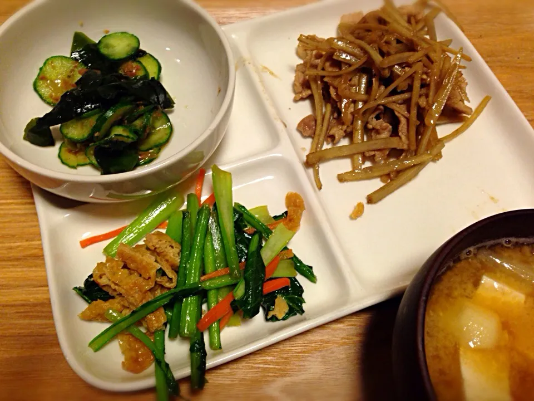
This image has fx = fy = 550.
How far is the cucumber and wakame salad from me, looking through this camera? 0.296m
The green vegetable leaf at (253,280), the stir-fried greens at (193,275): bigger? The stir-fried greens
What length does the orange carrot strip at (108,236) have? 0.047m
